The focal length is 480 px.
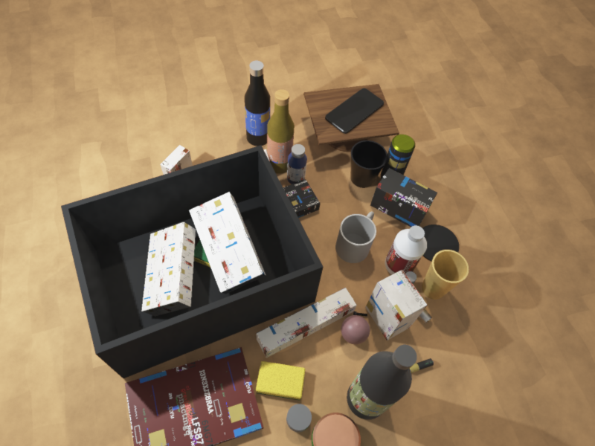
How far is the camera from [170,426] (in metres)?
0.850

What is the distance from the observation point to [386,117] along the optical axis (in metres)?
1.166

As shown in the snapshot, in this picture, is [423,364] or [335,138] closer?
[423,364]

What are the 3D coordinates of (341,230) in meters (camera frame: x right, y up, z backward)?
(0.090, -0.016, -0.997)

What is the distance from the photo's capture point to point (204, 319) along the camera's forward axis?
828mm

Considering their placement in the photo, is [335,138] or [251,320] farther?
[335,138]

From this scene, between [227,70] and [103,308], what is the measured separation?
2.481 ft

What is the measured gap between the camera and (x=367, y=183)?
1140 millimetres

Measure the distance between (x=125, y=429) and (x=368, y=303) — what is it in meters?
0.511

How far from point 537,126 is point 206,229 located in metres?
0.929

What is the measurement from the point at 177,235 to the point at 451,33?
3.491 feet

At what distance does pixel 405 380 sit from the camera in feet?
2.342

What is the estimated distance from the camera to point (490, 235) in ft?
3.640

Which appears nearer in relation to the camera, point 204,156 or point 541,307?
point 541,307

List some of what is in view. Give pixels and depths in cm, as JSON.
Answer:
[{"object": "cup", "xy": [367, 159], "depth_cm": 115.9}, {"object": "box", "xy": [169, 270], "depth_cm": 94.6}, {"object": "coaster", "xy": [439, 240], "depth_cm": 109.0}]

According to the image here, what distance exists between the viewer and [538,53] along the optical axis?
4.746 feet

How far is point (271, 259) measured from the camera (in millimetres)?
1045

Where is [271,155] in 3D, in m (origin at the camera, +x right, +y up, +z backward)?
(-0.060, 0.157, -1.117)
